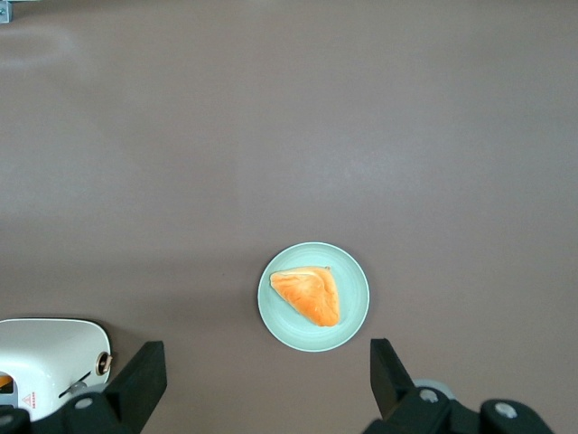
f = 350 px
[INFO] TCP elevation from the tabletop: 486mm.
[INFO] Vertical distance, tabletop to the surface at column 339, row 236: 0mm.
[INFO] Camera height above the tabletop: 639mm.
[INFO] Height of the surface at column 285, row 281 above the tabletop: 29mm.
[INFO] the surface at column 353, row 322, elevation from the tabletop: 15mm.
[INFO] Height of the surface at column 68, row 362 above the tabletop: 118mm.
